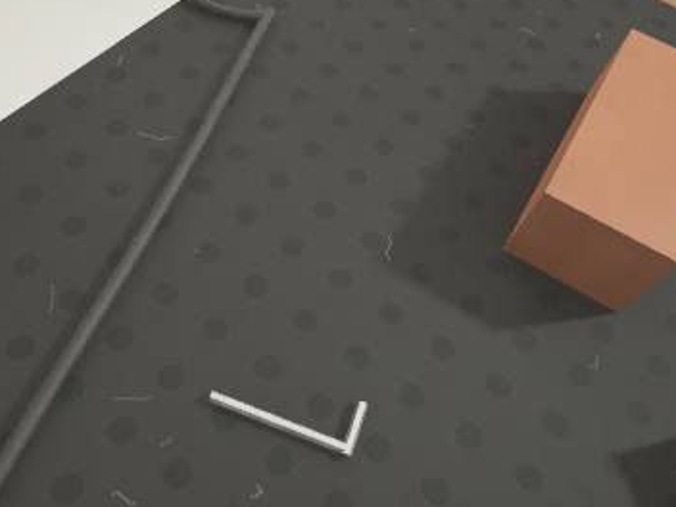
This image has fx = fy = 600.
1. the block at column 628, row 173 vs the hex key at column 294, row 427, which is further away
The block is deeper.
2. Tell me how far it is between the block at column 628, row 173 and the hex key at column 294, row 427.
Best guess: 0.137 m.
3. Which is closest to the camera between pixel column 256, row 452 and pixel column 198, row 77?
pixel column 256, row 452
4. Could you estimate how far pixel column 446, row 358 is from the camera?
Its depth is about 0.194 m.
5. Can you measure pixel column 277, row 375 to pixel column 177, row 217?
Best guess: 0.067 m.
6. Any idea how far pixel column 256, row 452 is from pixel column 156, row 127?
0.129 m or so.
7. Pixel column 277, row 375 further away than pixel column 156, row 127? (yes/no)
no
